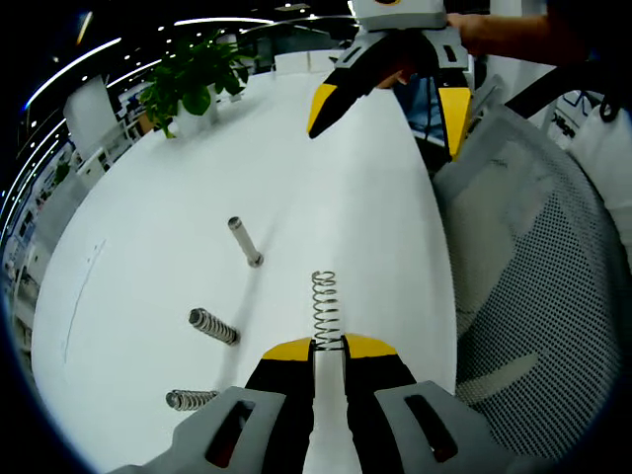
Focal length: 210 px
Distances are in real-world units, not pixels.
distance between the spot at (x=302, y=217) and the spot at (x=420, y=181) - 17.6 cm.
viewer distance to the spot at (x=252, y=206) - 25.2 cm.
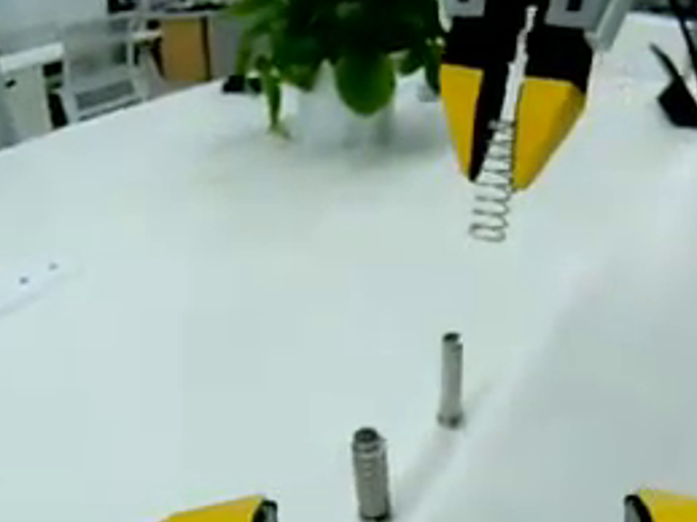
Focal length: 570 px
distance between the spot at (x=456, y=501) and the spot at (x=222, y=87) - 114.8 cm.
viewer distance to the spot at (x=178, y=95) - 119.4 cm.
